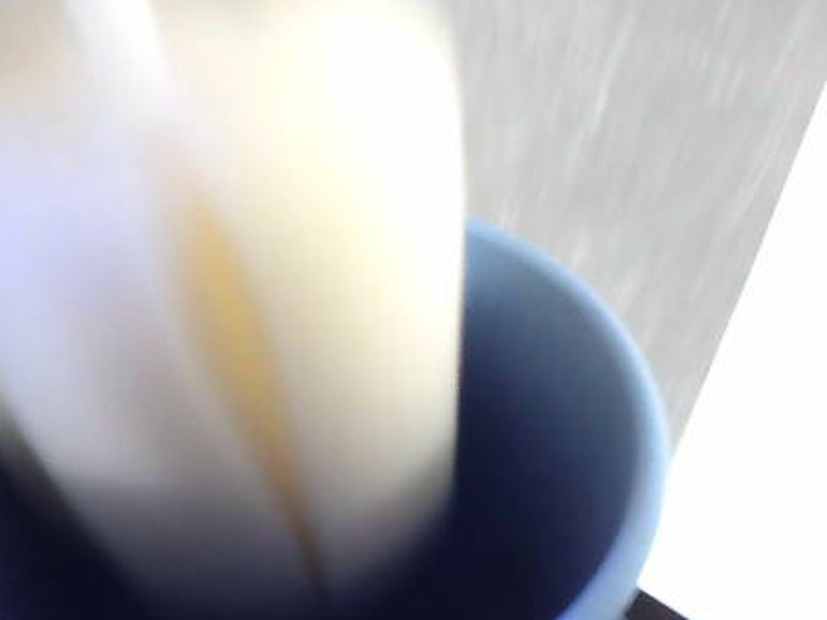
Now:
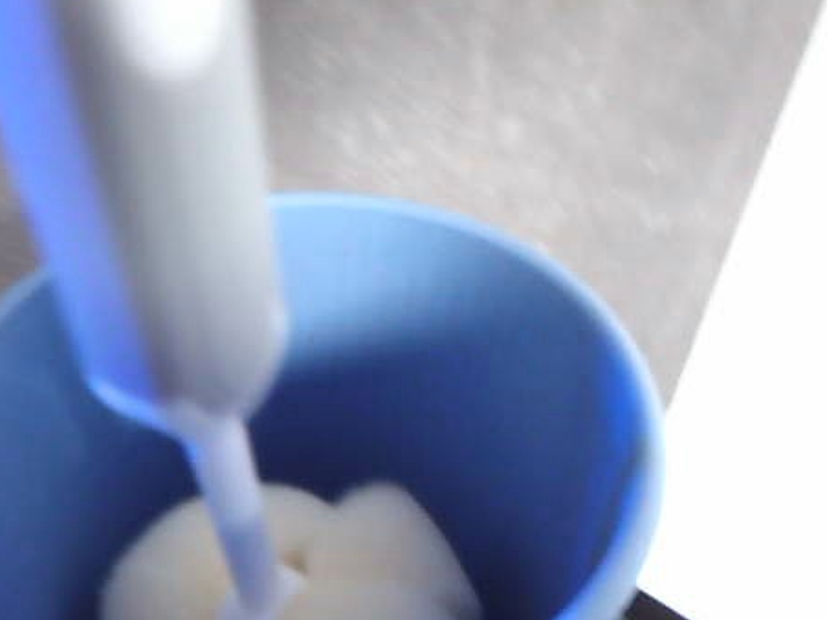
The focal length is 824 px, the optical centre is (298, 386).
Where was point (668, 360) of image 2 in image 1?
[737, 252]
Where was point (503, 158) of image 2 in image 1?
out of view
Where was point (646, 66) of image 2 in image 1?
out of view
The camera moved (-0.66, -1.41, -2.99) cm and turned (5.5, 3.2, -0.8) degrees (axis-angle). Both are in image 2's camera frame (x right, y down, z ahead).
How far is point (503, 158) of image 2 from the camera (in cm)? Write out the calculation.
Same point in image 1: out of view, so can't triangulate
Depth: about 33.5 cm
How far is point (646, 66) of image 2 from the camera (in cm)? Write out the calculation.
Same point in image 1: out of view, so can't triangulate
Depth: about 40.9 cm
